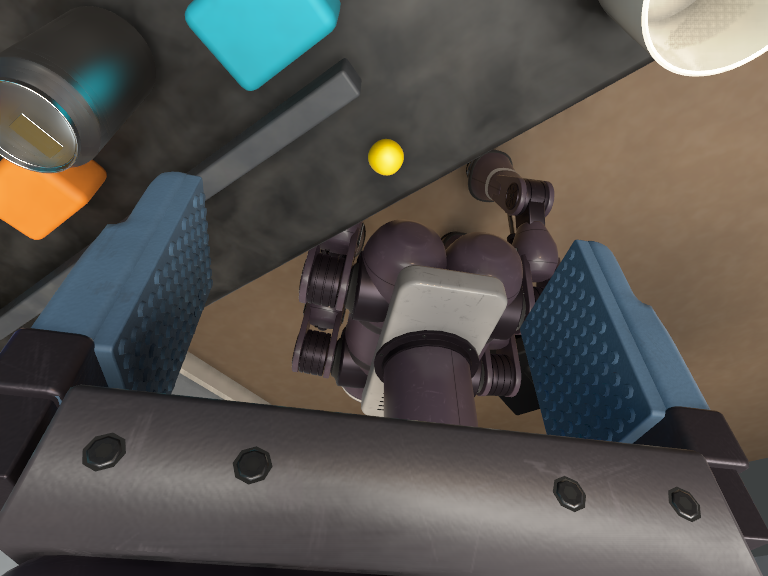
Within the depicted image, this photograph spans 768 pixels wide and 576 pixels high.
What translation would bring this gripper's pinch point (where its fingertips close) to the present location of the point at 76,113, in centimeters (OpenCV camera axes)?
(-17.0, -9.0, 12.9)

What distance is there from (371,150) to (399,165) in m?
0.03

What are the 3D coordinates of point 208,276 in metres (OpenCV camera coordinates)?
(-0.048, -0.003, 0.130)

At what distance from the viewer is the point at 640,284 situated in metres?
1.56

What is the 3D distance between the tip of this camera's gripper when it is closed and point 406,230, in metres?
0.69

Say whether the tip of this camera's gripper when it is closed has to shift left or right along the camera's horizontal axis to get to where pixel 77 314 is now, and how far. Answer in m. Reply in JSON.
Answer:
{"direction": "left", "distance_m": 0.050}

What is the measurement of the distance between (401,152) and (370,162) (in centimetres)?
2.7

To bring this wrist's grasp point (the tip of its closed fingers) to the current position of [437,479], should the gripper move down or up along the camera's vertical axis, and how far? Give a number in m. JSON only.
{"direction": "down", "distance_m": 0.033}

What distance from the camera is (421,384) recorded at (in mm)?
765

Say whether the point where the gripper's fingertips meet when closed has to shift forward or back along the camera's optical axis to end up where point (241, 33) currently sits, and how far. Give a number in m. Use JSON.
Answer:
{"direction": "forward", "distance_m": 0.159}

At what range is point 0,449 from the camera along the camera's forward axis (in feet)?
0.20

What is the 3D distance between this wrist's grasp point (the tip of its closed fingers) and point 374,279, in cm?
68.2

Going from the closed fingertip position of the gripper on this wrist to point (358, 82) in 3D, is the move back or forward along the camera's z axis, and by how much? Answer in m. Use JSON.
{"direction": "forward", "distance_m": 0.214}

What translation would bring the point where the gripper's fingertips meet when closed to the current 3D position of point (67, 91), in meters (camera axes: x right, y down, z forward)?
(-0.172, -0.100, 0.125)

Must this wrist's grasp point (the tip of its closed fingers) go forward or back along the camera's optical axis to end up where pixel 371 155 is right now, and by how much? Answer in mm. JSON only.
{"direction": "forward", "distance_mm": 252}

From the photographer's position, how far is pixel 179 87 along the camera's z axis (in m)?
0.36

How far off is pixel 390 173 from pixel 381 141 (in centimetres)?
2.6

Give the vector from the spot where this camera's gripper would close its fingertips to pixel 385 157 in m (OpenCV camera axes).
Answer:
(0.001, -0.098, 0.247)

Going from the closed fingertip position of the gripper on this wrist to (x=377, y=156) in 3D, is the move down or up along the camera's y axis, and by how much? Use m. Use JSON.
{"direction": "up", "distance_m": 0.099}

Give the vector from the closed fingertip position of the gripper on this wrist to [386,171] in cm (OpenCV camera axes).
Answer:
(0.2, -8.8, 25.3)
